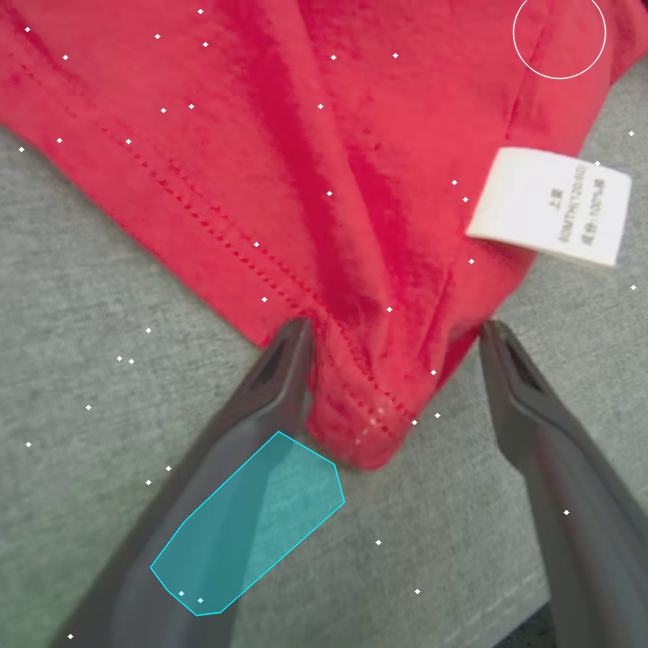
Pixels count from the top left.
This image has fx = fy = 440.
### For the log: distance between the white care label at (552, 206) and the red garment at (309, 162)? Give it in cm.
roughly 5.4 centimeters

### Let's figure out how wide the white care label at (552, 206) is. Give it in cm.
roughly 3.1 centimeters

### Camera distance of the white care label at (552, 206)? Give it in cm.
roughly 9.5 centimeters

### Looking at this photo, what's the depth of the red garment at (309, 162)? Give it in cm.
roughly 9.7 centimeters

